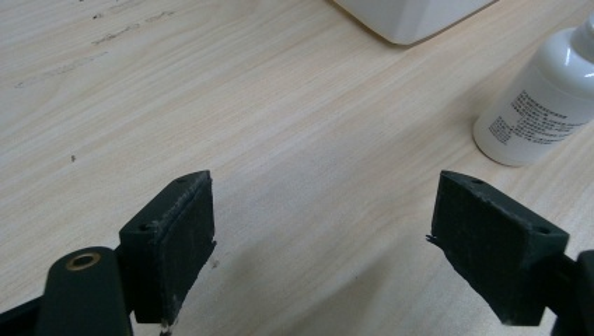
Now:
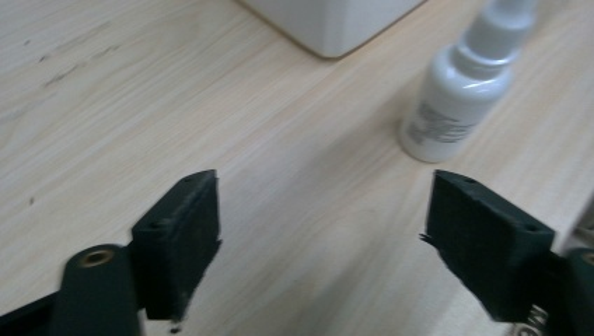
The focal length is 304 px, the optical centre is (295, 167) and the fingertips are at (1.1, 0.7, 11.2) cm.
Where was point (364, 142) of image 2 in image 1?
[435, 136]
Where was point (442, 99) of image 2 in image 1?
[553, 88]
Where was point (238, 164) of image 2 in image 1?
[295, 145]
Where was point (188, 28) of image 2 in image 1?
[247, 1]
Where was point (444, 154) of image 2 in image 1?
[531, 157]
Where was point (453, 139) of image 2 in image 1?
[549, 139]
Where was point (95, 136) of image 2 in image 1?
[145, 99]
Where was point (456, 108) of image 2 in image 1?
[568, 101]
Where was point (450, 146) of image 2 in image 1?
[542, 148]
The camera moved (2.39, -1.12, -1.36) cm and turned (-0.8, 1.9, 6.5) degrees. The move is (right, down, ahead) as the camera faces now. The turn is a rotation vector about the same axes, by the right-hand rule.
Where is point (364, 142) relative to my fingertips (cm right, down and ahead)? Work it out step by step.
In image 1: (435, 136)
Lens distortion: small
Corrected for the turn = (435, 136) rotated by (0.8, -1.9, -6.5) degrees = (419, 117)
Disparity in x = 419 - 364 = 55 px
Pixels from centre = 419 - 295 = 124 px
Depth = (focal length × move right - pixels from centre × move ahead) / disparity = (304 × 2.39 - 124 × (-1.36)) / 55 = (726.56 - (-168.64)) / 55 = 895.2 / 55 = 16.3 cm
Right of the camera = (x - centre x) × depth / focal length = (364 - 295) × 16.3 / 304 = 3.7 cm
Down from the camera = (y - centre y) × depth / focal length = (142 - 167) × 16.3 / 304 = -1.3 cm
Offset = (right, down, depth) - fingertips = (3.7, -1.3, 16.3) - (1.1, 0.7, 11.2) = (2.6, -2.0, 5.1) cm
Is that point where the fingertips would close? no
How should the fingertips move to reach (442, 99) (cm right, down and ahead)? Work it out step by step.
In image 1: (553, 88)
Lens distortion: small
Corrected for the turn = (553, 88) rotated by (0.8, -1.9, -6.5) degrees = (527, 58)
Disparity in x = 527 - 442 = 85 px
Pixels from centre = 527 - 295 = 232 px
Depth = (focal length × move right - pixels from centre × move ahead) / disparity = (304 × 2.39 - 232 × (-1.36)) / 85 = (726.56 - (-315.52)) / 85 = 1042.08 / 85 = 12.3 cm
Right of the camera = (x - centre x) × depth / focal length = (442 - 295) × 12.3 / 304 = 5.9 cm
Down from the camera = (y - centre y) × depth / focal length = (99 - 167) × 12.3 / 304 = -2.8 cm
Offset = (right, down, depth) - fingertips = (5.9, -2.8, 12.3) - (1.1, 0.7, 11.2) = (4.8, -3.5, 1.1) cm
Is that point where the fingertips would close? no
